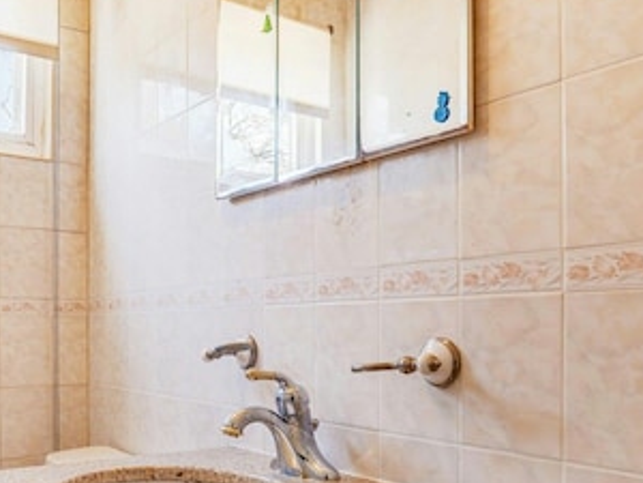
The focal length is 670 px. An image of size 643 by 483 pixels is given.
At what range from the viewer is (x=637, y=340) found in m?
0.81

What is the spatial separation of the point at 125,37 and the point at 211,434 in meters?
1.23

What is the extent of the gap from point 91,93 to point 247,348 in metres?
1.29

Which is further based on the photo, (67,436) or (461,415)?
(67,436)

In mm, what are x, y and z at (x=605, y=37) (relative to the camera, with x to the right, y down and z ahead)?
(335, -238, 886)

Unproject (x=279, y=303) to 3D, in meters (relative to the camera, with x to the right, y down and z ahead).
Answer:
(-0.09, 0.13, 1.34)

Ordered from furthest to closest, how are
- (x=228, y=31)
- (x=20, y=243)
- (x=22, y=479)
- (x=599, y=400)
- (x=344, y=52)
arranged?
(x=20, y=243), (x=228, y=31), (x=344, y=52), (x=22, y=479), (x=599, y=400)

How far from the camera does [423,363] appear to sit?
1.01 meters

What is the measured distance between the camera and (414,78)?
111cm

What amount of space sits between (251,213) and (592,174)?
0.74m

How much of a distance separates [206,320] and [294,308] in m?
0.33

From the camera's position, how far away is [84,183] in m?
2.23

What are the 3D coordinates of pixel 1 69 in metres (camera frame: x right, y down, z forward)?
(-1.05, -0.56, 2.17)

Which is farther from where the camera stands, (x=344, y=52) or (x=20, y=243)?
(x=20, y=243)

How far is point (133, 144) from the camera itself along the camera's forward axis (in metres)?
1.95

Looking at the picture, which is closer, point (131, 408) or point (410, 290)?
point (410, 290)

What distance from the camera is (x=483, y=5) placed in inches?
40.6

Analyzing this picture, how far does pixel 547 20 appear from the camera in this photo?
3.12 ft

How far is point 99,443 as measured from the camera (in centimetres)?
203

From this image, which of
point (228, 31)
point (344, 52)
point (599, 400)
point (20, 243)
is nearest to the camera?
point (599, 400)

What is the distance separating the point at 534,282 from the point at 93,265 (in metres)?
1.60

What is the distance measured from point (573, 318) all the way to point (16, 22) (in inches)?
76.7

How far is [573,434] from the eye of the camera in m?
0.86
